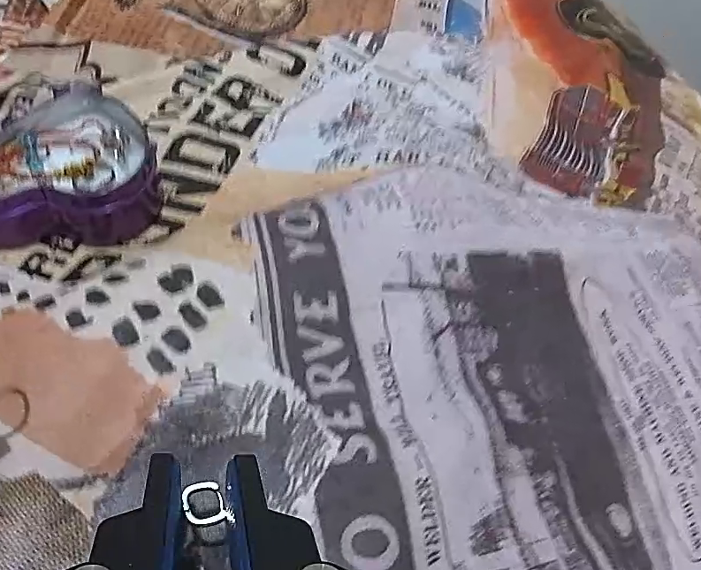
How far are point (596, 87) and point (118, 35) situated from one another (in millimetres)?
469

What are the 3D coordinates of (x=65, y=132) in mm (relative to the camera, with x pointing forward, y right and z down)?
(262, -150, -88)

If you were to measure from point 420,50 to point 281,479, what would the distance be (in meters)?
0.359

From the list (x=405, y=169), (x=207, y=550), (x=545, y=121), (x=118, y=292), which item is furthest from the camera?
(x=545, y=121)

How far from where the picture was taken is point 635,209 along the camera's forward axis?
0.347 metres

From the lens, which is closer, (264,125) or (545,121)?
(264,125)

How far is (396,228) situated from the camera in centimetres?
21.7

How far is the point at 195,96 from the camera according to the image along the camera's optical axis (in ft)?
1.036

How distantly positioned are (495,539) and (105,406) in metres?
0.122

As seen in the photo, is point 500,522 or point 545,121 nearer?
point 500,522

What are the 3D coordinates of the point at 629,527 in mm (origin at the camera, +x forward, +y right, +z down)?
(164, 107, 79)

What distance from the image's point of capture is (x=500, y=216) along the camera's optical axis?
24.9cm

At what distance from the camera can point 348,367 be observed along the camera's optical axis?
0.567 feet

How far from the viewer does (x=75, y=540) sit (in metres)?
0.111

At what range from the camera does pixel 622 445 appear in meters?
0.188

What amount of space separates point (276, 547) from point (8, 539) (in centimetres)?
7.8

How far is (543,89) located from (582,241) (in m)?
0.243

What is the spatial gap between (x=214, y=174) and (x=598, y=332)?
205 mm

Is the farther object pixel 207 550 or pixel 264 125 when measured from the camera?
pixel 264 125

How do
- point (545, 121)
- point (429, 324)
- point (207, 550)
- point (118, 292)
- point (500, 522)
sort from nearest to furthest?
1. point (207, 550)
2. point (500, 522)
3. point (118, 292)
4. point (429, 324)
5. point (545, 121)

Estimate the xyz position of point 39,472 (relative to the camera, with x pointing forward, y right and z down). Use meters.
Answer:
(0.123, -0.082, 0.050)

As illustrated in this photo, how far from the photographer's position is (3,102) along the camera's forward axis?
0.950ft

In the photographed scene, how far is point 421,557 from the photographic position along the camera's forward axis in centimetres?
13.2
